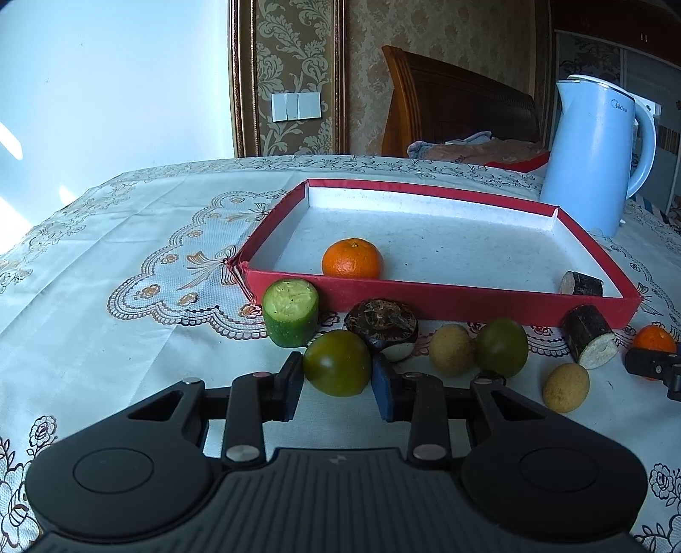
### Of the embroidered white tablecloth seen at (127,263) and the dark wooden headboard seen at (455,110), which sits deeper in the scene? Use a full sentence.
As for the embroidered white tablecloth seen at (127,263) and the dark wooden headboard seen at (455,110), the farther away is the dark wooden headboard.

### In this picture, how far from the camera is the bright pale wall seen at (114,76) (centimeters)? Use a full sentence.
From the lens, the bright pale wall seen at (114,76) is about 55.7 cm away.

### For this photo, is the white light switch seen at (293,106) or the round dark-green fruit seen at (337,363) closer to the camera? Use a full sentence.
Of the white light switch seen at (293,106) and the round dark-green fruit seen at (337,363), the lower depth value goes to the round dark-green fruit.

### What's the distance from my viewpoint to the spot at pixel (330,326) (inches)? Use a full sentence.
The distance from the camera to the spot at pixel (330,326) is 8.0 in.

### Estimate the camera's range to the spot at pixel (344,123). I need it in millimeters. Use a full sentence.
The spot at pixel (344,123) appears at a camera distance of 1023 mm.

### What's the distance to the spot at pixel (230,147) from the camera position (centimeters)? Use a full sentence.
In camera coordinates, the spot at pixel (230,147) has a depth of 83.1 cm.

